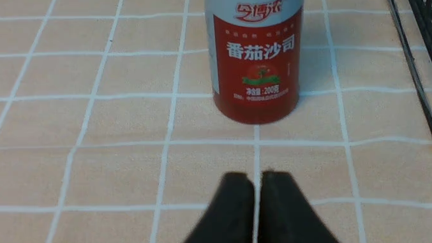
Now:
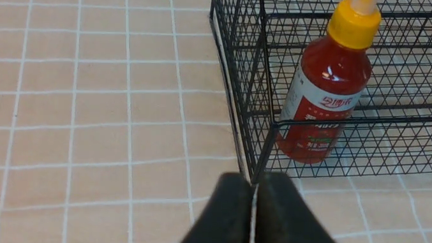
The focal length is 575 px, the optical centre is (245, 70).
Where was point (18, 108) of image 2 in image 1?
[114, 33]
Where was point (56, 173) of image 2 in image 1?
[155, 104]
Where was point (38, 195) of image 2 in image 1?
[129, 130]
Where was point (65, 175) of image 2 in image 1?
[167, 107]
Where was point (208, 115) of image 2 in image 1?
[368, 39]
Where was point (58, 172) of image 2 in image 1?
[158, 103]
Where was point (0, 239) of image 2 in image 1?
[72, 183]
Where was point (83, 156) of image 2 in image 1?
[193, 85]
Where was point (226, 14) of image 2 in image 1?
out of view
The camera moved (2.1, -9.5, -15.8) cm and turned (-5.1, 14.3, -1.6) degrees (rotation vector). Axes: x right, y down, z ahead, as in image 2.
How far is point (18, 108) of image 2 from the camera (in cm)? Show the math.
Same point in image 1: (114, 33)
Lens distortion: small
Corrected for the turn = (114, 33) rotated by (5.1, -14.3, 1.6) degrees = (-50, -31)
Shift in y = -31 − 108 = -139 px
Pixels from centre = -31 − 70 = -101 px
Depth = (focal length × move down − pixels from centre × move ahead) / shift = (575 × (-9.5) − (-101) × (-15.8)) / (-139) = (-5462.5 − 1595.8) / (-139) = -7058.3 / (-139) = 50.8 cm
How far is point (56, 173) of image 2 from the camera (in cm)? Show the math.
Same point in image 1: (155, 104)
Lens distortion: small
Corrected for the turn = (155, 104) rotated by (5.1, -14.3, 1.6) degrees = (-2, 48)
Shift in y = 48 − 173 = -125 px
Pixels from centre = 48 − 70 = -22 px
Depth = (focal length × move down − pixels from centre × move ahead) / shift = (575 × (-9.5) − (-22) × (-15.8)) / (-125) = (-5462.5 − 347.6) / (-125) = -5810.1 / (-125) = 46.5 cm
